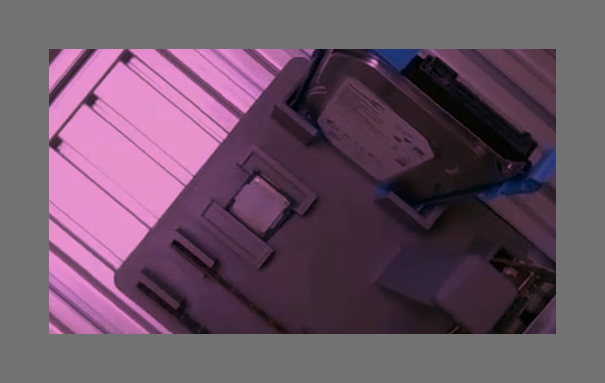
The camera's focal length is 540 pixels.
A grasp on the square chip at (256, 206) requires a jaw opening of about 3.4 cm.
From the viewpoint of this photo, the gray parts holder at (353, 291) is 37.0 cm away.
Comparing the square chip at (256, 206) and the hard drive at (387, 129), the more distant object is the square chip.
